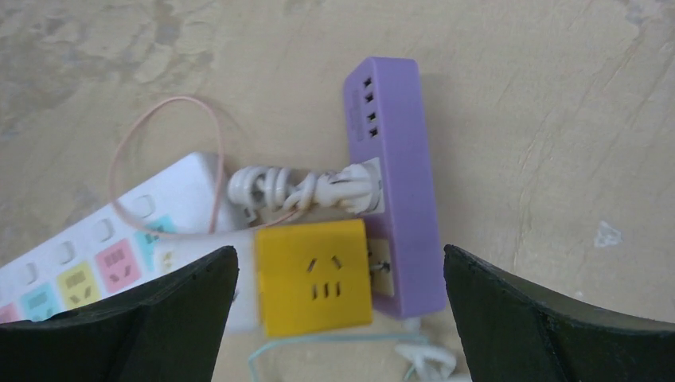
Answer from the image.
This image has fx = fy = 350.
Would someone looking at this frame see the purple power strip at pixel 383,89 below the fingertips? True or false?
False.

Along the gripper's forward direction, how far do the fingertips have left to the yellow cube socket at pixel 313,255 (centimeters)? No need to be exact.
2 centimeters ahead.

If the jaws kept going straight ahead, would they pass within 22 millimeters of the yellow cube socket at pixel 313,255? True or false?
False

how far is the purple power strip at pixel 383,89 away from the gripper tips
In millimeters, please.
The purple power strip at pixel 383,89 is 104 millimeters away.

